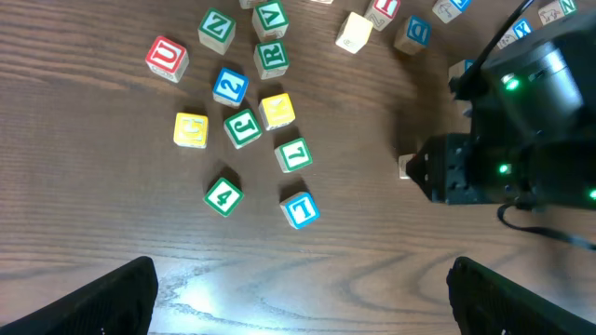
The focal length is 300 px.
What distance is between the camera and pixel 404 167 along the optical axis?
14.85 inches

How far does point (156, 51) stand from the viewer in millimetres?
298

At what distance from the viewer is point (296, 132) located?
0.360 m

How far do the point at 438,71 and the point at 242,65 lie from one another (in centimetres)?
26.5

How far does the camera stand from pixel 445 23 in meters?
0.421

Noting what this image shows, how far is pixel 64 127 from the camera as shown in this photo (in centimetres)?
30.2

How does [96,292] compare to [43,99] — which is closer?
[96,292]

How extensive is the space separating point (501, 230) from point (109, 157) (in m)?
0.507

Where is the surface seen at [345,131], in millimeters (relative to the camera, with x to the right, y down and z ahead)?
(57, -45, 376)

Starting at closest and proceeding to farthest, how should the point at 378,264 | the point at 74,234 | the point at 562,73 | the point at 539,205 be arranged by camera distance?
the point at 562,73, the point at 539,205, the point at 74,234, the point at 378,264

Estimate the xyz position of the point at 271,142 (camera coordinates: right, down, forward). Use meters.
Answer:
(-0.033, -0.029, 0.352)

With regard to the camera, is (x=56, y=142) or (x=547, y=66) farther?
(x=56, y=142)

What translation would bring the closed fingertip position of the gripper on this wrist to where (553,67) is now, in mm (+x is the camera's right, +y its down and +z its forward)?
(141, -89, 70)

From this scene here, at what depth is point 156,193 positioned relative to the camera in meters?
0.319

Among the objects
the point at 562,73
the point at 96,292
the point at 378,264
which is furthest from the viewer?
the point at 378,264

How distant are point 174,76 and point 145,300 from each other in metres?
0.269

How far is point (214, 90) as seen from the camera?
311 mm

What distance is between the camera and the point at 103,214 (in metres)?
0.306

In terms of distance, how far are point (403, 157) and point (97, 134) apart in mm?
350

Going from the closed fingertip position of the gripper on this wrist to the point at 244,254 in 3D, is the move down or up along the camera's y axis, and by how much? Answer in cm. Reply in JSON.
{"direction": "down", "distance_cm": 6.3}

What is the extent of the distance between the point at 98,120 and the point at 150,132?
0.051 meters

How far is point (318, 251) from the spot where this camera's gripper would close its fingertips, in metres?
0.273

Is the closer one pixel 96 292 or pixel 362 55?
pixel 96 292

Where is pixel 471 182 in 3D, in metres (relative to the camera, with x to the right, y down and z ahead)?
(0.154, 0.013, 0.271)

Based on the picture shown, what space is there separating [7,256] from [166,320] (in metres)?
0.159

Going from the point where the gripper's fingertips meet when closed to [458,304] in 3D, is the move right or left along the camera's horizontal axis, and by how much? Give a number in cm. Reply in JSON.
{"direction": "right", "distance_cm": 4.8}

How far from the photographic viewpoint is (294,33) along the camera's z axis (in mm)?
366
